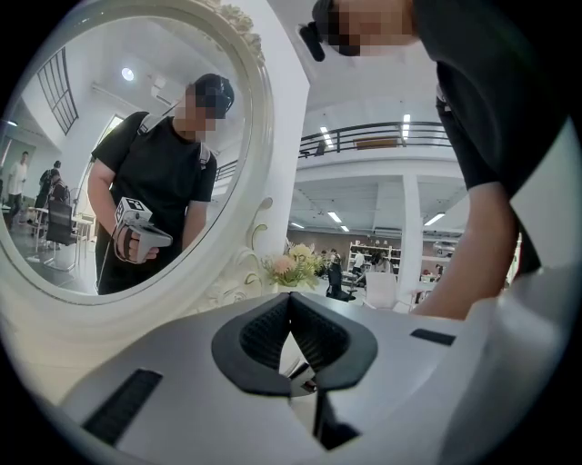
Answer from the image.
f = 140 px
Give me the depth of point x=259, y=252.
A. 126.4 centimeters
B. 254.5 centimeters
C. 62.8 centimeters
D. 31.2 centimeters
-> D.
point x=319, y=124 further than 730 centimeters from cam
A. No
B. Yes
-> A.
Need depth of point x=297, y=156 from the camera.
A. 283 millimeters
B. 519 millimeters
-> B.
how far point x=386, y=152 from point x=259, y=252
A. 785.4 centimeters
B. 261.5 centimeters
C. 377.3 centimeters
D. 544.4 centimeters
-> B.
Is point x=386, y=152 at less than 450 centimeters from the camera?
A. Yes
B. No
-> A.
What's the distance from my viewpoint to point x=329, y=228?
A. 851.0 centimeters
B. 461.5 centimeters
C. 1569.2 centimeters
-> B.
